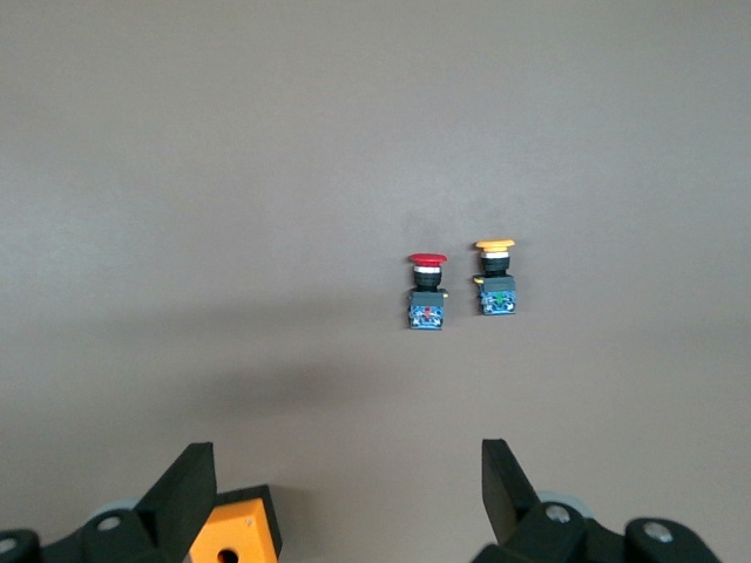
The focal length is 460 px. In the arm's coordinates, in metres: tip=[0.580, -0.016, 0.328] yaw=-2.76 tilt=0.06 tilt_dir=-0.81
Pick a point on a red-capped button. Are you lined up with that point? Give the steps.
Red-capped button: pixel (428, 260)
Going straight down, the gripper lands at: (372, 320)
Error right in the image: about 0.059 m
Error up in the image: about 0.064 m
Image right, in the arm's axes = (cos(yaw), sin(yaw)) = (cos(-2.76), sin(-2.76)) = (-0.928, -0.372)
Image up, in the arm's axes = (-sin(yaw), cos(yaw)) = (0.372, -0.928)
Move = error right * image right + error up * image up = 0.059 * (-0.928, -0.372) + 0.064 * (0.372, -0.928) = (-0.031, -0.081) m
Target = tip + move = (0.580, -0.016) + (-0.031, -0.081) = (0.549, -0.097) m
Distance to move = sqrt((-0.031)^2 + (-0.081)^2) = 0.087 m
Lined up (within 0.02 m)? 0.087 >= 0.02, so no
